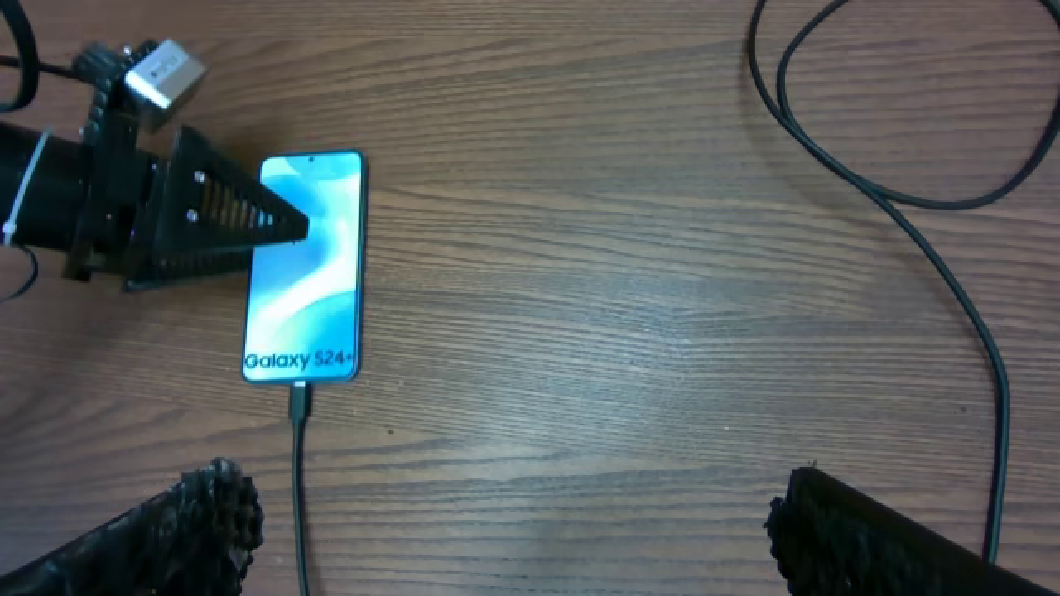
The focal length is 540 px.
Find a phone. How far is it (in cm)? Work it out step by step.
Pixel: (307, 273)
Edges: (300, 379), (310, 154)
Size in the image = sqrt((310 - 300)^2 + (379 - 154)^2) = 225 px
Actual size: about 15.6 cm
Distance = focal length * actual size / size in the image = 540 * 15.6 / 225 = 37.4 cm
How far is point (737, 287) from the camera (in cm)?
32.6
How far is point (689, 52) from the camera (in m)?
0.368
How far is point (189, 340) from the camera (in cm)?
36.2
